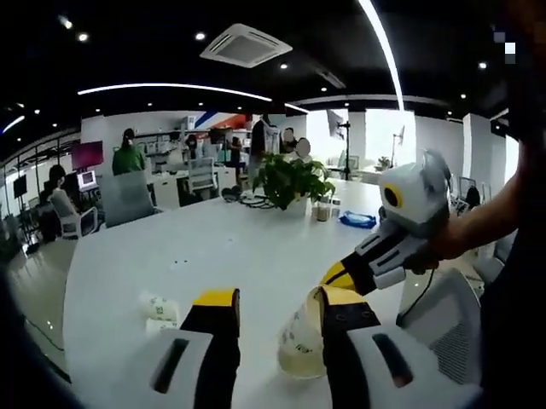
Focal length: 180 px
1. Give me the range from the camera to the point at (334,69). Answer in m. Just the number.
3.08
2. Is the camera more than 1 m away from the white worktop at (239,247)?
No
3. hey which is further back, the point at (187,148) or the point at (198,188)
point at (187,148)
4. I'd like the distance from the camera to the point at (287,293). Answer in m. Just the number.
0.41
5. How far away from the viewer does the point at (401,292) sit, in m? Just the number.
0.35
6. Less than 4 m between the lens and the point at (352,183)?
Yes
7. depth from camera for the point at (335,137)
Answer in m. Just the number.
2.05
